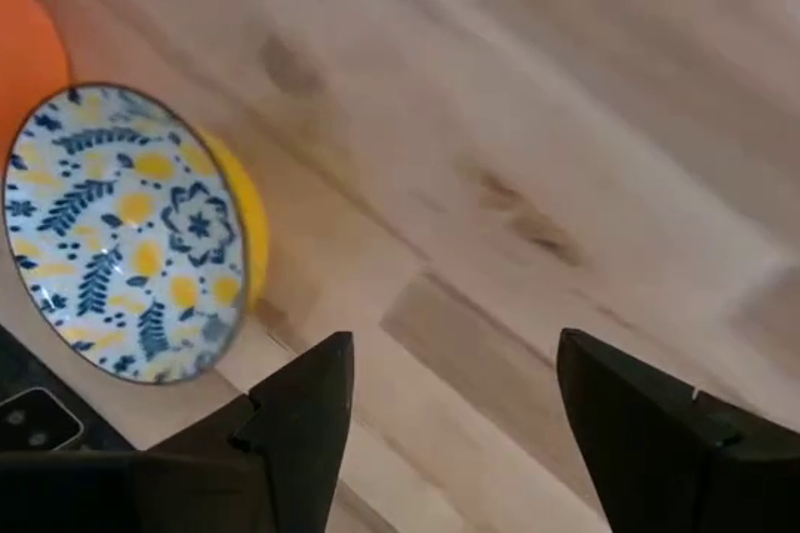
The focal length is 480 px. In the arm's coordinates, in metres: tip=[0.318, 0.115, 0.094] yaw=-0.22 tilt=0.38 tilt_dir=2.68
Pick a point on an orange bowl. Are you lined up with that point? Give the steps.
Orange bowl: pixel (0, 64)
Going straight down, the gripper lands at: (529, 253)
Error right in the image ≈ -0.218 m
Error up in the image ≈ 0.075 m
Image right, in the arm's axes = (cos(yaw), sin(yaw)) = (cos(-0.22), sin(-0.22)) = (0.976, -0.218)
Image up, in the arm's axes = (-sin(yaw), cos(yaw)) = (0.218, 0.976)
Move = error right × image right + error up × image up = -0.218 × (0.976, -0.218) + 0.075 × (0.218, 0.976) = (-0.196, 0.121) m
Target = tip + move = (0.318, 0.115) + (-0.196, 0.121) = (0.122, 0.236) m
Distance to move = √((-0.196)² + 0.121²) = 0.230 m
Lined up (within 0.02 m)? 0.230 ≥ 0.02, so no
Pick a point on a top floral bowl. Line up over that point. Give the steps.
Top floral bowl: pixel (126, 228)
Going straight down, the gripper lands at: (529, 253)
Error right in the image ≈ -0.190 m
Error up in the image ≈ 0.002 m
Image right, in the arm's axes = (cos(yaw), sin(yaw)) = (cos(-0.22), sin(-0.22)) = (0.976, -0.218)
Image up, in the arm's axes = (-sin(yaw), cos(yaw)) = (0.218, 0.976)
Move = error right × image right + error up × image up = -0.190 × (0.976, -0.218) + 0.002 × (0.218, 0.976) = (-0.185, 0.043) m
Target = tip + move = (0.318, 0.115) + (-0.185, 0.043) = (0.133, 0.158) m
Distance to move = √((-0.185)² + 0.043²) = 0.190 m
Lined up before the move (within 0.02 m)? 0.190 ≥ 0.02, so no
